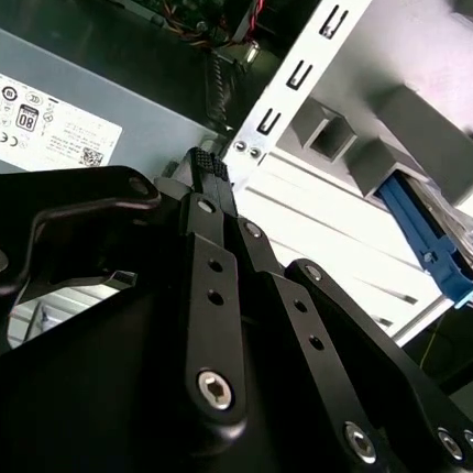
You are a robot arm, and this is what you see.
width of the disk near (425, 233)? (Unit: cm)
2 cm

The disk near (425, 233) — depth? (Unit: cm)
28 cm

